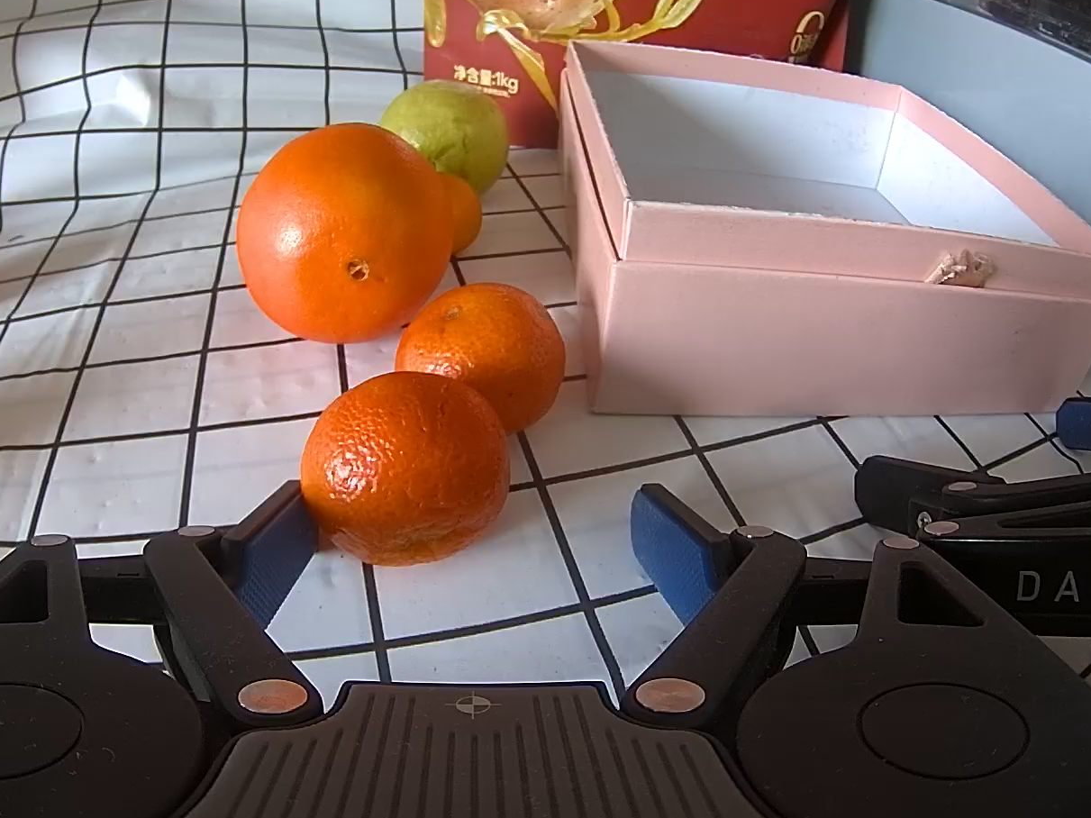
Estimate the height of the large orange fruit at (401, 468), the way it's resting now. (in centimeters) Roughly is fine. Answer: Roughly 4 cm.
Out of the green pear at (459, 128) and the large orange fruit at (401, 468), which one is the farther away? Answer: The green pear.
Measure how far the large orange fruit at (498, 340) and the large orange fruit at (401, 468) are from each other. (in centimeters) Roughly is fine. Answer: Roughly 5 cm.
